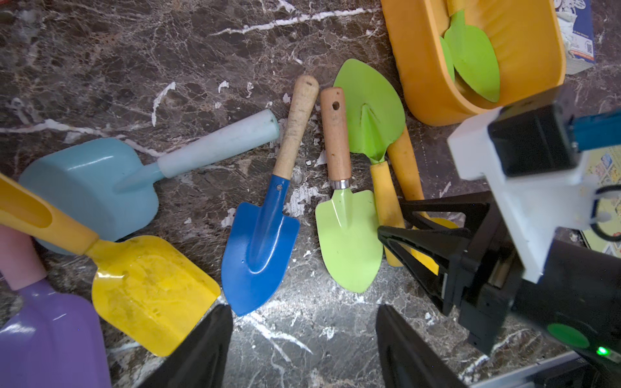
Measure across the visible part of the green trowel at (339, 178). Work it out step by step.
Actual size ≈ 18.9 cm
Endpoints: (325, 89), (359, 292)
Size in pixels = √((359 − 325)² + (292 − 89)²) = 206 px
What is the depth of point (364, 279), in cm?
22.6
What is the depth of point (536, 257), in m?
0.120
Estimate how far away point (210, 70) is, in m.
0.207
